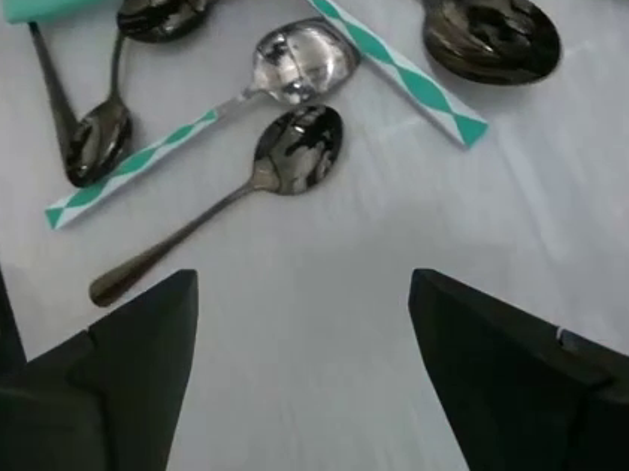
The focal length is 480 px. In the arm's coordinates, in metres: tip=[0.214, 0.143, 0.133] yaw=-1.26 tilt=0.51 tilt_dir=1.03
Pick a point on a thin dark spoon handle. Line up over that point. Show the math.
Thin dark spoon handle: pixel (109, 286)
Spot straight below the gripper: (372, 246)
Gap right in the picture ≈ -0.146 m
Gap up in the picture ≈ -0.027 m
Picture right, in the arm's axes = (cos(yaw), sin(yaw)) = (cos(-1.26), sin(-1.26)) = (0.306, -0.952)
Picture up, in the arm's axes = (-sin(yaw), cos(yaw)) = (0.952, 0.306)
Move = gap right × picture right + gap up × picture up = -0.146 × (0.306, -0.952) + (-0.027) × (0.952, 0.306) = (-0.070, 0.131) m
Target = tip + move = (0.214, 0.143) + (-0.070, 0.131) = (0.144, 0.274) m
Length of the move = √((-0.070)² + 0.131²) = 0.149 m
Lined up before moving (within 0.02 m)? 0.149 ≥ 0.02, so no
